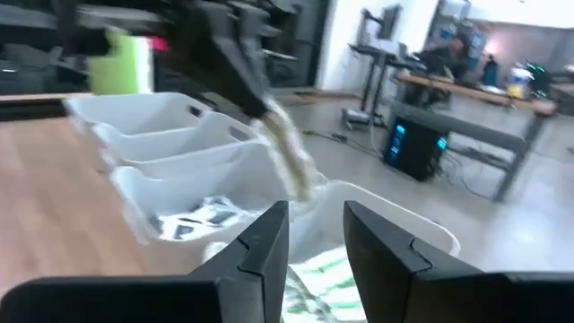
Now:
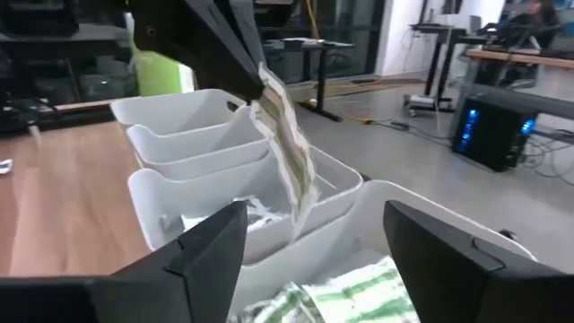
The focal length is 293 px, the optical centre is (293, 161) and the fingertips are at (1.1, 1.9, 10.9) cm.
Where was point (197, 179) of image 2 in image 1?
[173, 179]
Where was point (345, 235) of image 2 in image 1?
[313, 228]
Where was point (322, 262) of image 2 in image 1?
[297, 248]
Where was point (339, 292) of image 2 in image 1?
[315, 269]
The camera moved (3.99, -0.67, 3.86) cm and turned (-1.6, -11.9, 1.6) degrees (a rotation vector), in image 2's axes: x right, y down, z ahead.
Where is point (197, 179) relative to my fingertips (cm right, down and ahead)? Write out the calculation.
In image 1: (173, 179)
Lens distortion: small
Corrected for the turn = (173, 179) rotated by (1.6, 11.9, -1.6) degrees = (240, 172)
Disparity in x = 240 − 197 = 43 px
Pixels from centre = 240 − 293 = -53 px
Depth = (focal length × move right − pixels from centre × move ahead) / disparity = (293 × 3.99 − (-53) × 3.86) / 43 = (1169.07 − (-204.58)) / 43 = 1373.65 / 43 = 31.9 cm
Right of the camera = (x − centre x) × depth / focal length = (197 − 293) × 31.9 / 293 = -10.5 cm
Down from the camera = (y − centre y) × depth / focal length = (179 − 161) × 31.9 / 293 = 2.0 cm
From the fingertips = (right, down, depth) − fingertips = (-10.5, 2.0, 31.9) − (1.1, 1.9, 10.9) = (-11.6, 0.1, 21.0) cm
Would the fingertips close on that exact spot? no
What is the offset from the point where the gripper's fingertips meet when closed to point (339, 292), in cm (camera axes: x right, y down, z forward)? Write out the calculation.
In image 1: (315, 269)
Lens distortion: small
Corrected for the turn = (315, 269) rotated by (1.6, 11.9, -1.6) degrees = (381, 262)
Disparity in x = 381 − 339 = 42 px
Pixels from centre = 381 − 293 = 88 px
Depth = (focal length × move right − pixels from centre × move ahead) / disparity = (293 × 3.99 − 88 × 3.86) / 42 = (1169.07 − 339.68) / 42 = 829.39 / 42 = 19.7 cm
Right of the camera = (x − centre x) × depth / focal length = (339 − 293) × 19.7 / 293 = 3.1 cm
Down from the camera = (y − centre y) × depth / focal length = (292 − 161) × 19.7 / 293 = 8.8 cm
From the fingertips = (right, down, depth) − fingertips = (3.1, 8.8, 19.7) − (1.1, 1.9, 10.9) = (2.0, 6.9, 8.8) cm
Would the fingertips close on that exact spot? no
